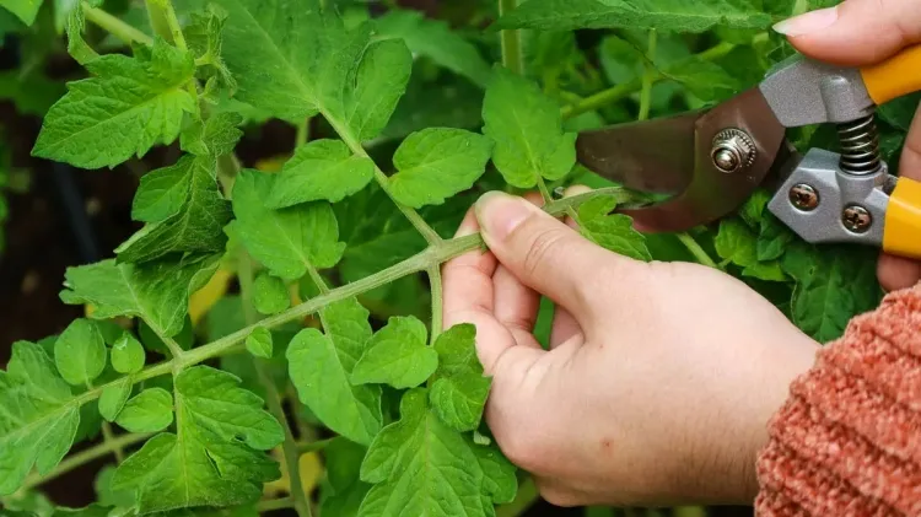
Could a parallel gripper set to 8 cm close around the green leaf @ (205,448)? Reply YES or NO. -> YES.
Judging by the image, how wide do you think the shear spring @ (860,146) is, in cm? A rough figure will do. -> 1 cm.
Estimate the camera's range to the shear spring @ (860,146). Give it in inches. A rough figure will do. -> 16 in.
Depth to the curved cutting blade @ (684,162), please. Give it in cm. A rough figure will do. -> 43 cm.
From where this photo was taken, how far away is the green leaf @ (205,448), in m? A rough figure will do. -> 0.41 m.
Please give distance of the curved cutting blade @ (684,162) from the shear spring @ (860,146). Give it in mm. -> 53 mm.
